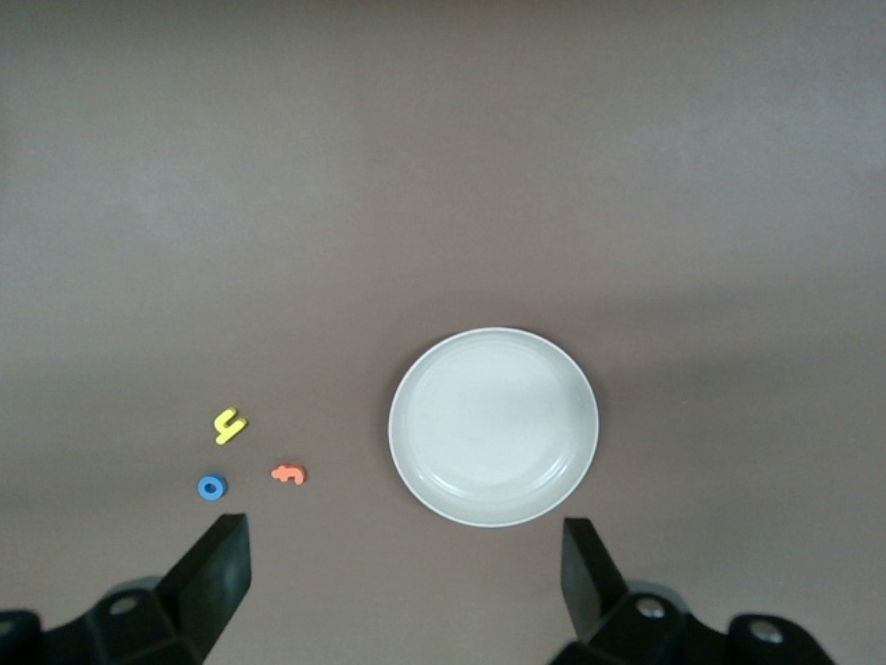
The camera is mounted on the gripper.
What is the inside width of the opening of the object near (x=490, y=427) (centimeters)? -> 18.8
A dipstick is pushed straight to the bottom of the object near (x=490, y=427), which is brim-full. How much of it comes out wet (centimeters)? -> 1.7
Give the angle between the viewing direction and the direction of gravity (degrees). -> 10
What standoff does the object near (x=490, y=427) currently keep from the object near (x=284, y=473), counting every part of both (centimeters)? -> 9.2
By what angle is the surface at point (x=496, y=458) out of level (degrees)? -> 1
